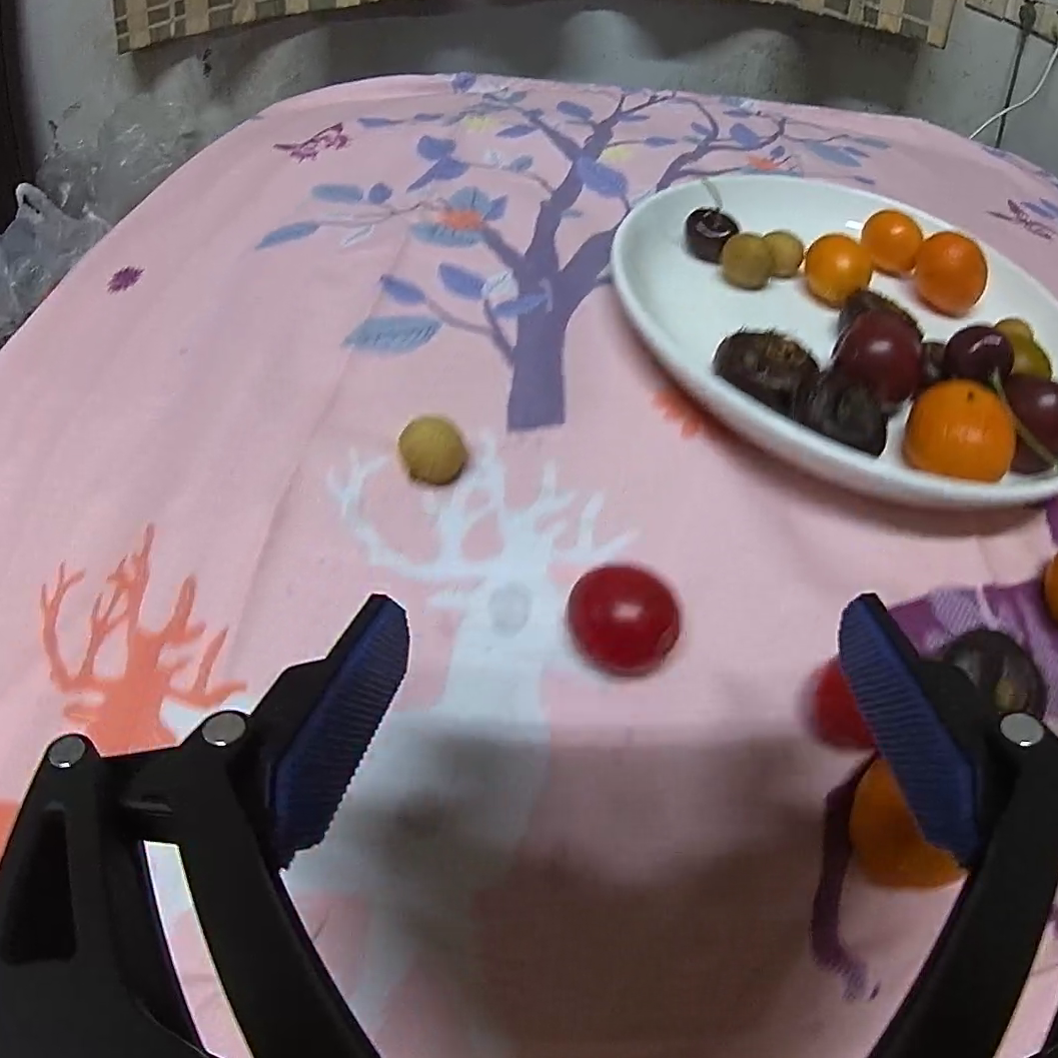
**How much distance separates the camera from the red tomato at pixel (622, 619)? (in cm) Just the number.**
15.4

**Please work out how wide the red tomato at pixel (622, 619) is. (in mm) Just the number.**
31

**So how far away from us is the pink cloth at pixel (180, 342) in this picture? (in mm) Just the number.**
242

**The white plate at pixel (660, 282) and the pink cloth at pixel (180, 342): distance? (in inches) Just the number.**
9.4

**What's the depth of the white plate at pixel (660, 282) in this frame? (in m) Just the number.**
0.283

